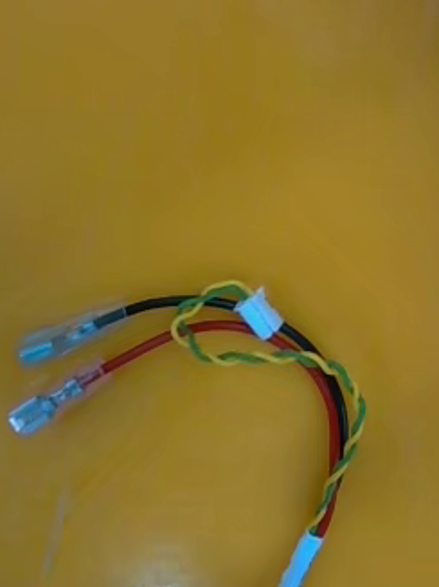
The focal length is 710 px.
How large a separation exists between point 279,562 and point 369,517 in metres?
0.023

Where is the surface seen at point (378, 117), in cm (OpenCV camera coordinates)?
(2.9, -3.2, 12.9)

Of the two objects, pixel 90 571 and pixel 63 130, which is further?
pixel 90 571

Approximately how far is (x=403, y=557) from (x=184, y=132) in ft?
0.343

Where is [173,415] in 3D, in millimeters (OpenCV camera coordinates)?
(-9, 25, 148)

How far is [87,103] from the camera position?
130mm

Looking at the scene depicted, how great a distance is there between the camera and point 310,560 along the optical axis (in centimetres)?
15.4

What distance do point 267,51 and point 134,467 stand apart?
0.290 feet

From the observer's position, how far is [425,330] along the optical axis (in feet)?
0.461

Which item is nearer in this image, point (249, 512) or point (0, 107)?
point (0, 107)

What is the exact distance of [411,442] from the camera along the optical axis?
5.84 inches

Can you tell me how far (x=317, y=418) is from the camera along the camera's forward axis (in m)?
0.147

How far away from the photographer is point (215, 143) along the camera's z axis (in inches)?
5.17

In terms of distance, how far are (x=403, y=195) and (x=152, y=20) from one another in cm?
5.5

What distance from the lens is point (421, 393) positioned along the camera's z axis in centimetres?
14.5

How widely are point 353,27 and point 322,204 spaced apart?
0.031 m

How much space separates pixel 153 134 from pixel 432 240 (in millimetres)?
56

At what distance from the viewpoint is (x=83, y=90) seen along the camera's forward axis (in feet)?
0.425

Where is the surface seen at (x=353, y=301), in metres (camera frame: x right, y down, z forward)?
(0.026, 0.002, 0.139)

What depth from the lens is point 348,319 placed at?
0.141 m
